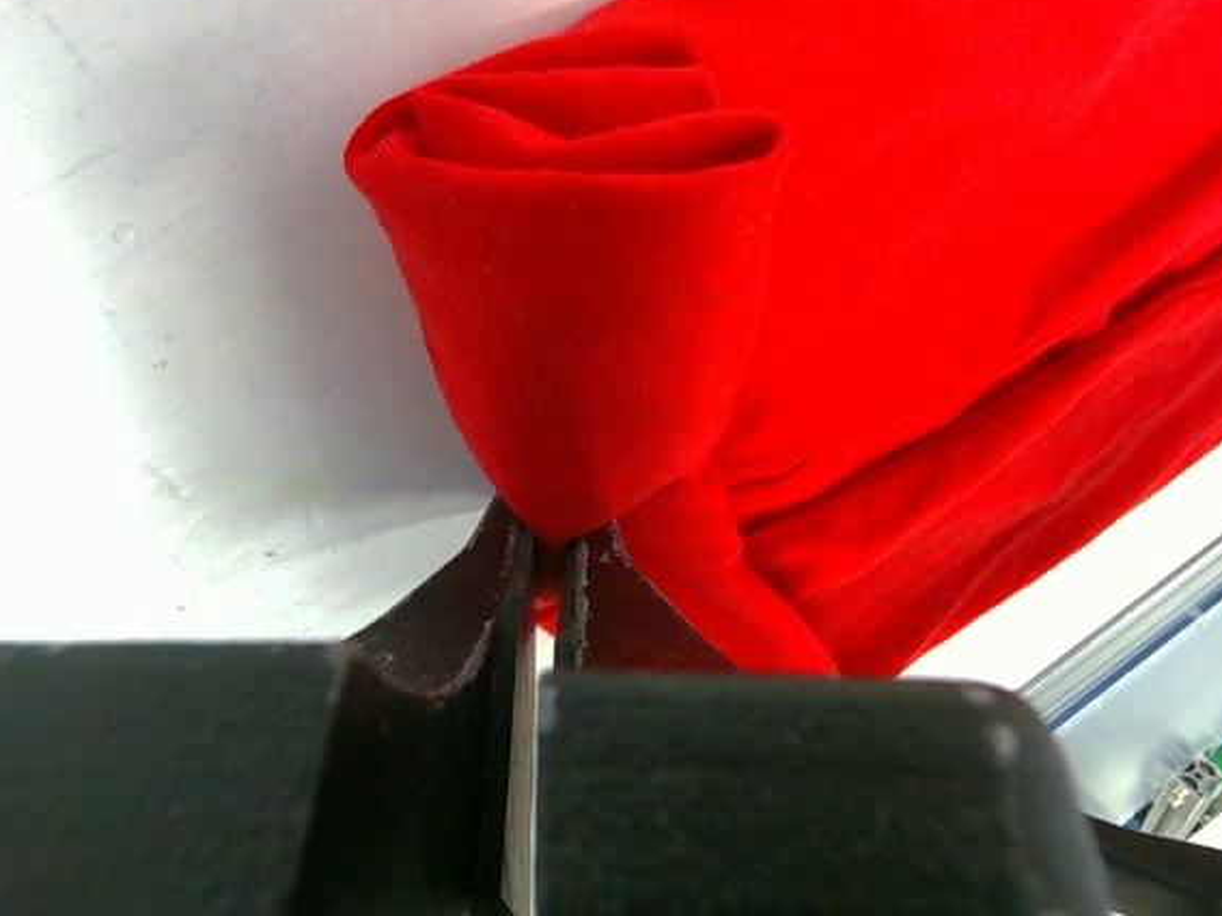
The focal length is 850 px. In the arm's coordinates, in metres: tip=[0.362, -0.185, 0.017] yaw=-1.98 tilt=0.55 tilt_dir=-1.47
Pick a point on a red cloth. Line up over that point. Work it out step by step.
Red cloth: pixel (845, 268)
Spot straight below the gripper: (547, 482)
Error right in the image: about 0.056 m
Error up in the image: about 0.034 m
Image right, in the arm's axes = (cos(yaw), sin(yaw)) = (cos(-1.98), sin(-1.98)) = (-0.398, -0.917)
Image up, in the arm's axes = (-sin(yaw), cos(yaw)) = (0.917, -0.398)
Move = error right * image right + error up * image up = 0.056 * (-0.398, -0.917) + 0.034 * (0.917, -0.398) = (0.009, -0.065) m
New position = tip + move = (0.362, -0.185) + (0.009, -0.065) = (0.371, -0.250) m
Distance to move = sqrt(0.009^2 + (-0.065)^2) = 0.066 m
Lined up before moving (within 0.02 m)? 0.066 >= 0.02, so no
